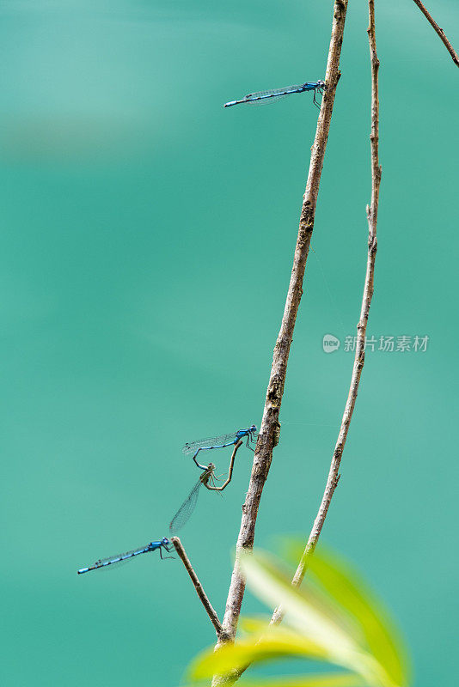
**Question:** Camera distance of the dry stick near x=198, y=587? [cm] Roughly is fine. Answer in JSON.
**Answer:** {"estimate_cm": 31}

